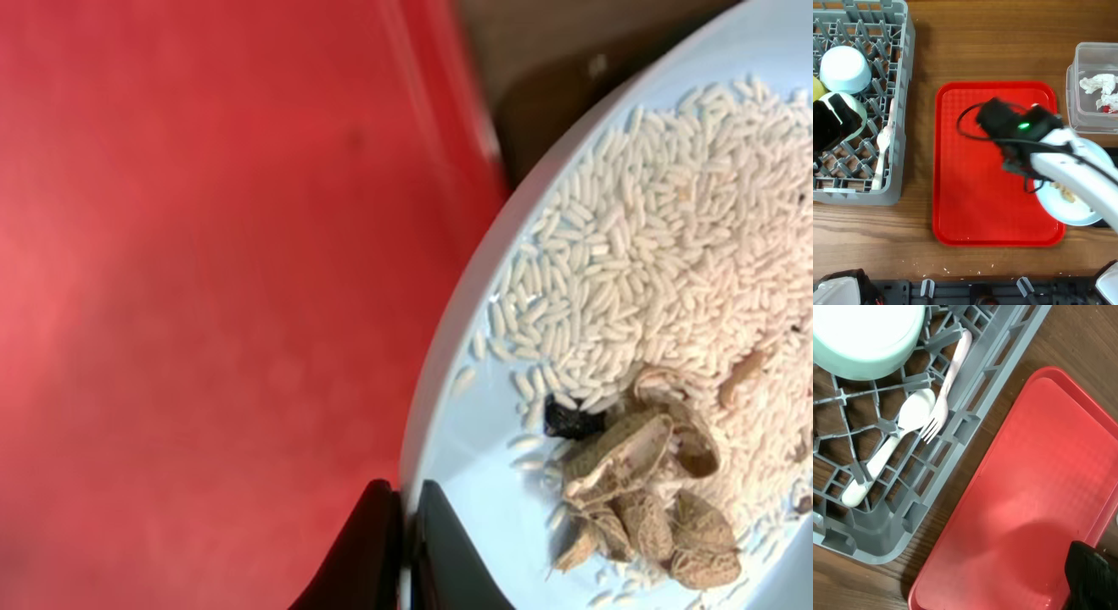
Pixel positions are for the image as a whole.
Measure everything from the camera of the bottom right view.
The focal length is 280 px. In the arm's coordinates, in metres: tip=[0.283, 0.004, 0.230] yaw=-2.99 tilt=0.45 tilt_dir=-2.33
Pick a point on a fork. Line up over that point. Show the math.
Fork: pixel (947, 381)
Where the gripper would land: (859, 450)
Error right in the image ≈ 0.094 m
Error up in the image ≈ 0.079 m
Image right, in the arm's axes = (cos(yaw), sin(yaw)) = (cos(-2.99), sin(-2.99)) = (-0.989, -0.151)
Image up, in the arm's axes = (-sin(yaw), cos(yaw)) = (0.151, -0.989)
Move = error right × image right + error up × image up = 0.094 × (-0.989, -0.151) + 0.079 × (0.151, -0.989) = (-0.081, -0.092) m
New position = tip + move = (0.283, 0.004) + (-0.081, -0.092) = (0.202, -0.088) m
Length of the move = √((-0.081)² + (-0.092)²) = 0.123 m
Already lined up (within 0.02 m)? 0.123 ≥ 0.02, so no
